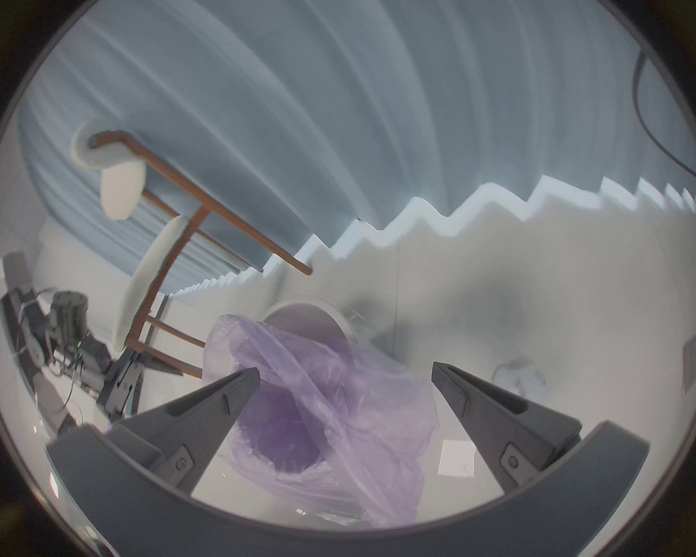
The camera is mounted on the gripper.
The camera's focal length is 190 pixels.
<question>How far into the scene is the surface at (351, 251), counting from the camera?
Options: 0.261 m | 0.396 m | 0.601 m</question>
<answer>0.601 m</answer>
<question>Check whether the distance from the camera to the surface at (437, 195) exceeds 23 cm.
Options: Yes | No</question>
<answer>Yes</answer>
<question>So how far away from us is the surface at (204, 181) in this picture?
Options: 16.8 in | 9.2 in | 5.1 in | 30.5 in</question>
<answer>16.8 in</answer>
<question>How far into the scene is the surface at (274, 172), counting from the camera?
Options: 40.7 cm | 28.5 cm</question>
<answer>40.7 cm</answer>
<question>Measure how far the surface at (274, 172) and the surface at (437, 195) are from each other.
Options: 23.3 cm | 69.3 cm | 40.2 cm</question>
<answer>40.2 cm</answer>
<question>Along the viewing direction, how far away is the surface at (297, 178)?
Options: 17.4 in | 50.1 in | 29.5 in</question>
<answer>17.4 in</answer>
